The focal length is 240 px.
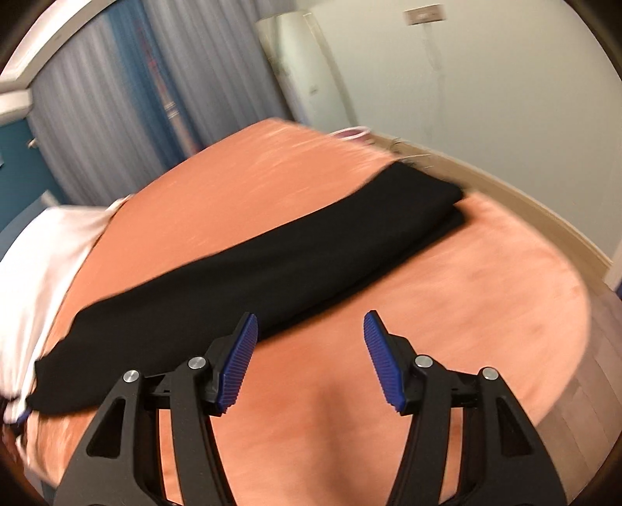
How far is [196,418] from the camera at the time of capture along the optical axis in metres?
0.048

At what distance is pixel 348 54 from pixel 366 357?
2.108 metres

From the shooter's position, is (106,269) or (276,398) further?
(106,269)

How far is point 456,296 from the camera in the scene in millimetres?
165

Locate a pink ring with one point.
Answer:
(352, 133)

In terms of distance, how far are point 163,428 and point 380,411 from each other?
0.643 ft

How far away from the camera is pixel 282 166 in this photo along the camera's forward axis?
1.649ft

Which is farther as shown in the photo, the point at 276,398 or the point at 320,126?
the point at 320,126

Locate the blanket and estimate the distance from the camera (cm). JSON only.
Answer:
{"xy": [467, 311], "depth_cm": 15.2}

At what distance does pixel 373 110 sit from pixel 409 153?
52.3 cm

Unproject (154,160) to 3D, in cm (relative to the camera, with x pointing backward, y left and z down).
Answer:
(-172.1, 140.3, -83.3)

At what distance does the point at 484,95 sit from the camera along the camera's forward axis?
68.3cm

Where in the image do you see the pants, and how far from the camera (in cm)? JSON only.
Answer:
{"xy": [272, 265], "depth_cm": 25.0}

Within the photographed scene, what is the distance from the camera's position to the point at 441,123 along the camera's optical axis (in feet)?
3.519

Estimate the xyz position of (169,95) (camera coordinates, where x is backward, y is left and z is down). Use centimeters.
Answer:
(-144.7, 119.3, -133.9)

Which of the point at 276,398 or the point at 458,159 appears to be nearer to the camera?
the point at 276,398

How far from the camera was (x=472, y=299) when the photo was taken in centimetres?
15.7

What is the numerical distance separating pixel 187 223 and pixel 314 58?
2.474m

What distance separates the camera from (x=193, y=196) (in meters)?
0.597

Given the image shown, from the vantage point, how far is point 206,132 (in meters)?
1.757
